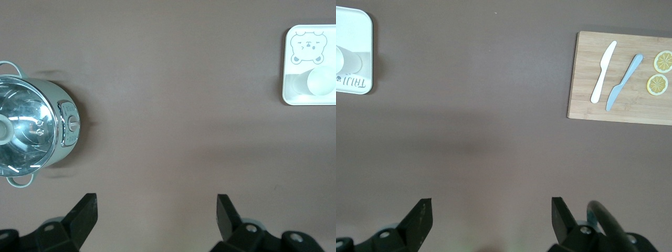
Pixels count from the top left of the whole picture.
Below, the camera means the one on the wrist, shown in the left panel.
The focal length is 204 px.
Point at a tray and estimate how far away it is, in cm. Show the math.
Location: (294, 91)
Edges: (309, 24), (309, 105)
Size in pixels = 105 - 24 = 81 px
Real size ≈ 22.3 cm
Distance from the camera = focal length * real size / size in pixels = 204 * 22.3 / 81 = 56.2 cm
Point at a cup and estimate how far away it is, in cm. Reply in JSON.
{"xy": [321, 81], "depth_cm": 49.8}
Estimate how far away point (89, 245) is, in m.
0.662
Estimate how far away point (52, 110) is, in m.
0.469
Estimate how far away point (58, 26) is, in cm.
57.5
